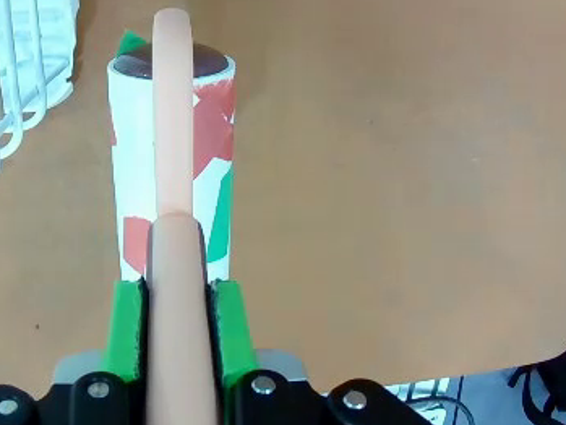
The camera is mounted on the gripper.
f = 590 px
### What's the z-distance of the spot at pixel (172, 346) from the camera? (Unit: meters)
0.120 m

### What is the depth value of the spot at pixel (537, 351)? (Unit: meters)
0.507 m

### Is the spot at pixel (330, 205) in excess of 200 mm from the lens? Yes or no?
yes

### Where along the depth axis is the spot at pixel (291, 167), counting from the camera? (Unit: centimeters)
37.3 cm

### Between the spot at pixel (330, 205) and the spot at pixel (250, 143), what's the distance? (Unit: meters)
0.071 m

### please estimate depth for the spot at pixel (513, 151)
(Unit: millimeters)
395 mm

